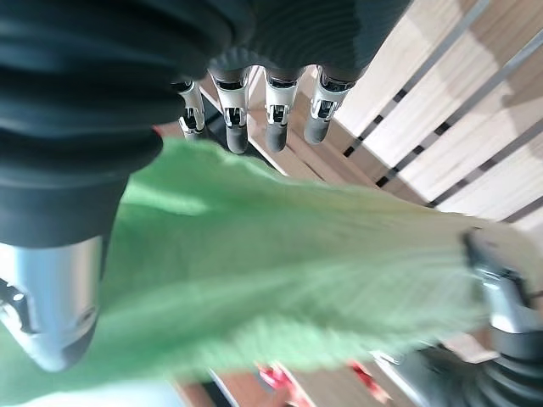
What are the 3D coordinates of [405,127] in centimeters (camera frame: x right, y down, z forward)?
(25.1, -15.2, 46.3)

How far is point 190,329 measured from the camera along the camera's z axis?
4.73 inches

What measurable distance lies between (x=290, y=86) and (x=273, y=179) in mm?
50

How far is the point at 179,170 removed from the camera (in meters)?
0.134

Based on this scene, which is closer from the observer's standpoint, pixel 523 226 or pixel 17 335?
pixel 17 335

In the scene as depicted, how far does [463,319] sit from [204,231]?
187 millimetres

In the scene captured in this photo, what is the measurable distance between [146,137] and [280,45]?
0.046m

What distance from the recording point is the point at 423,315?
170 mm

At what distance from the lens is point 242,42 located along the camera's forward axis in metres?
0.065

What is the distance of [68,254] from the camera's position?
2.54 inches

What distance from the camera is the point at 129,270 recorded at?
0.116 m

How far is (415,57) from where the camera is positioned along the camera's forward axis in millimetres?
423

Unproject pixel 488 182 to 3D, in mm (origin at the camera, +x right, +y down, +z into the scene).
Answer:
(355, -52, 418)

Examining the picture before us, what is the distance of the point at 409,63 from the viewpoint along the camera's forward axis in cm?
43.1

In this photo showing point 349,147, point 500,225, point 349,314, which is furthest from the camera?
point 349,147

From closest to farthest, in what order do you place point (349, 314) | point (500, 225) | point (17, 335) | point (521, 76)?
point (17, 335) → point (349, 314) → point (500, 225) → point (521, 76)

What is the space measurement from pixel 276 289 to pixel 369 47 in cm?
10.3

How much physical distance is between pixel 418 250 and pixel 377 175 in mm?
374

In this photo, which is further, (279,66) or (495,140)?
(495,140)

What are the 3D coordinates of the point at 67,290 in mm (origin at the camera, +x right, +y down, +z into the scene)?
(-49, 19, 69)

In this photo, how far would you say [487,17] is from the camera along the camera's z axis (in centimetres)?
35.7

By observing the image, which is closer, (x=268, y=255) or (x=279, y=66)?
(x=279, y=66)

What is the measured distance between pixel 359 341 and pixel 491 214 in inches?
16.88
